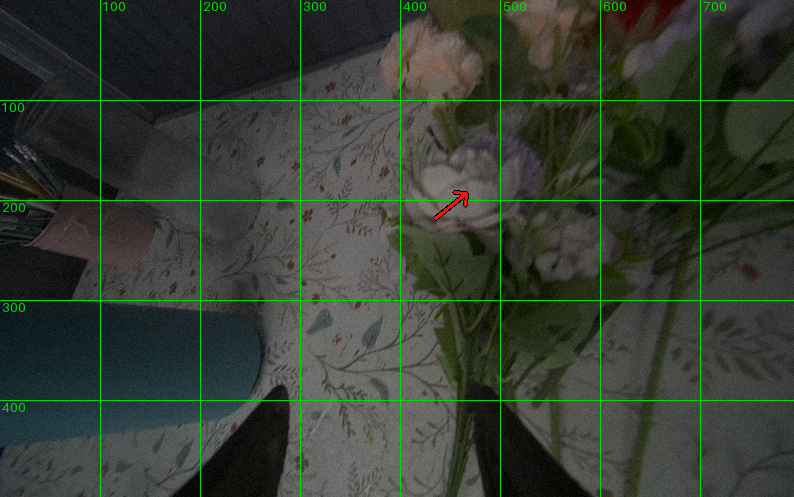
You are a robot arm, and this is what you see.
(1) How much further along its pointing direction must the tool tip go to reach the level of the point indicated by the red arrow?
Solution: The point indicated by the red arrow: 6.0 centimetres.
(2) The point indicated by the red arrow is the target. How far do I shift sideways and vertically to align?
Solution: 4.0 centimetres right and 4.9 centimetres up, then it's aligned.
